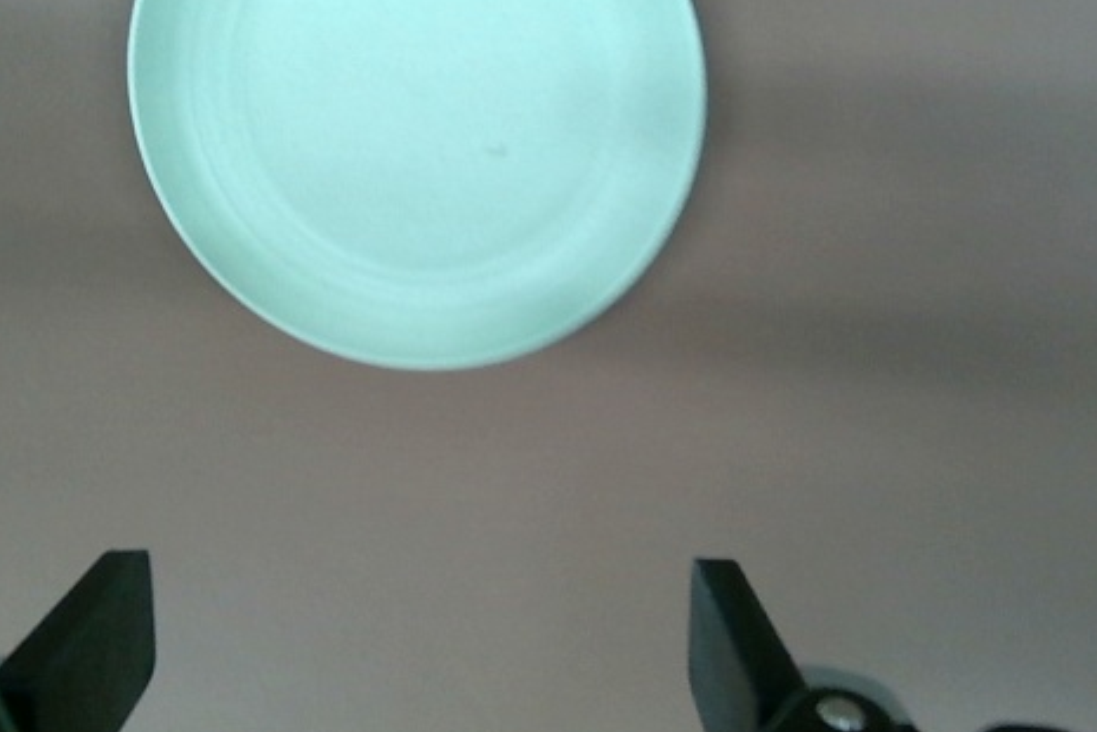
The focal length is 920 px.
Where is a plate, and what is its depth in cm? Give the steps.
Location: (414, 74)
Endpoints: (128, 79), (706, 79)
Size in pixels = 706 - 128 = 578 px
Physical size ≈ 22.6 cm
Depth = focal length · physical size / size in pixels = 920 · 22.6 / 578 = 36.0 cm
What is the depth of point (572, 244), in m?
0.38
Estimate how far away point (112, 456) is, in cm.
45.2
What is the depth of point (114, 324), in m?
0.43
